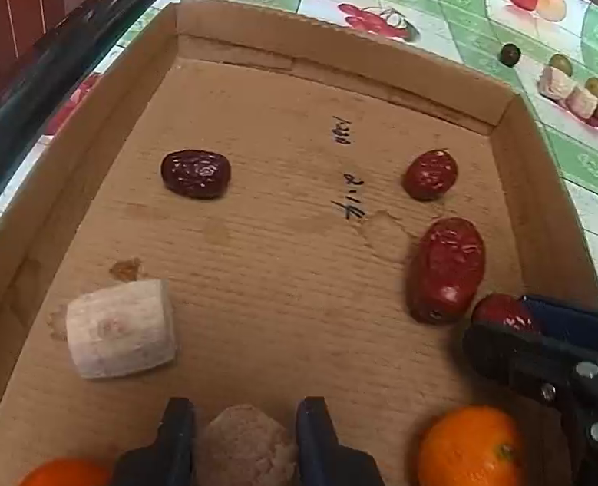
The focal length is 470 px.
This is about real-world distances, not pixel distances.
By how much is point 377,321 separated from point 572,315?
7.1cm

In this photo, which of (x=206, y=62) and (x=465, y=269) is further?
(x=206, y=62)

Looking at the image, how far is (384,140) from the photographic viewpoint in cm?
23.8

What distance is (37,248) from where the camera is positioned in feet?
0.454

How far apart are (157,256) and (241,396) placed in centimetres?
6.0

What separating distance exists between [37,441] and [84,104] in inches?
4.76

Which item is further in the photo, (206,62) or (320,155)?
(206,62)

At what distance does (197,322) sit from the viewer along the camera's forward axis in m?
0.151

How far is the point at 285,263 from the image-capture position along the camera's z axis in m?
0.173

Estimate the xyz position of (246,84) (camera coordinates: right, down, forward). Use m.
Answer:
(-0.027, -0.085, 0.243)

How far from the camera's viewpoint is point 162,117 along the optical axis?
214 mm

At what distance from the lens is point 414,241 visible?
7.74 inches

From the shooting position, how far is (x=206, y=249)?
170 millimetres

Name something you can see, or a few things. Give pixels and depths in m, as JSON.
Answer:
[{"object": "shallow cardboard tray", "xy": [351, 64], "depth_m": 0.250}]

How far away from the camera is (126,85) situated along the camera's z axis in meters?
0.192

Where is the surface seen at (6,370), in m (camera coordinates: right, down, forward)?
(-0.090, 0.038, 0.121)

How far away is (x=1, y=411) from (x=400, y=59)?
0.808ft

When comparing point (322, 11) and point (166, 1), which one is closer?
point (166, 1)
